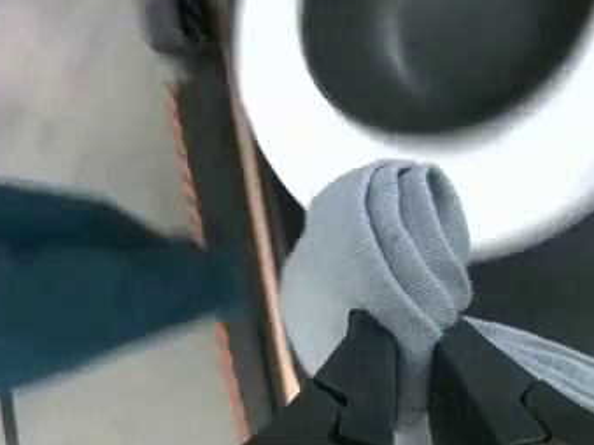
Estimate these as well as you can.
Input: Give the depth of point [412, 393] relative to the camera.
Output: Approximately 94 mm.
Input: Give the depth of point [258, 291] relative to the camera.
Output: Approximately 365 mm.
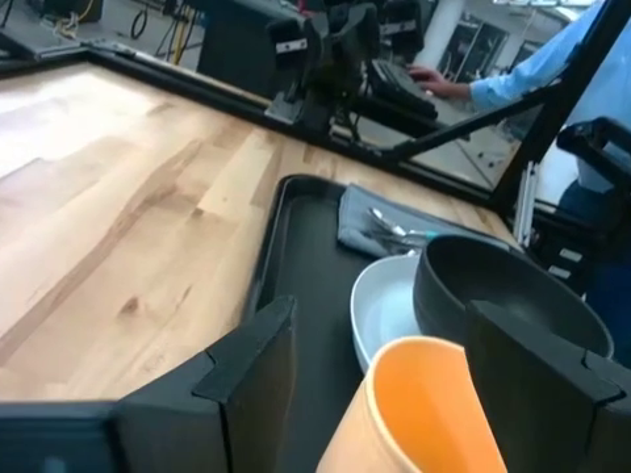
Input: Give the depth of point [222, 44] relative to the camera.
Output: Approximately 1030 mm.
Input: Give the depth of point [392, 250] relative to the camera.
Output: Approximately 463 mm.
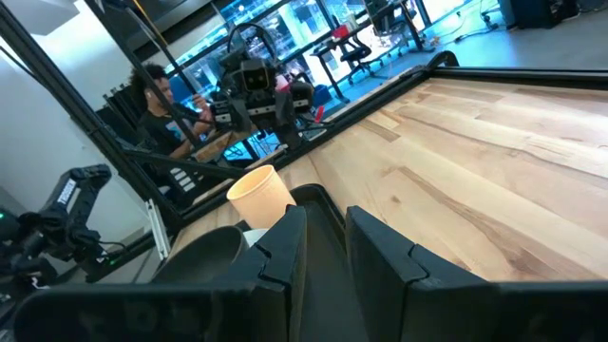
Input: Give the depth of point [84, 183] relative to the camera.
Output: Approximately 820 mm.
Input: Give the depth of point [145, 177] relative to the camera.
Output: Approximately 752 mm.
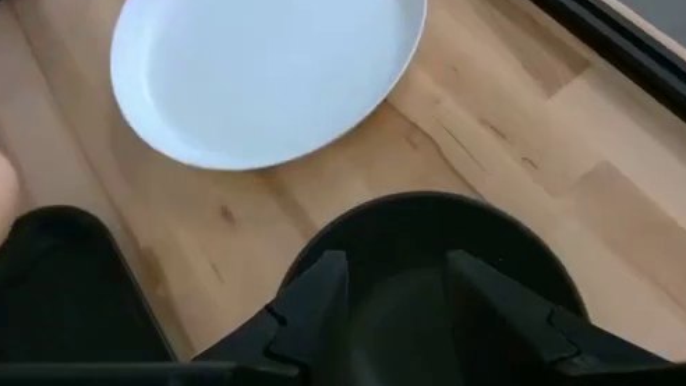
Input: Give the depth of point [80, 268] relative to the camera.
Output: Approximately 347 mm.
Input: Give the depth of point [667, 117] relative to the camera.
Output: Approximately 287 mm.
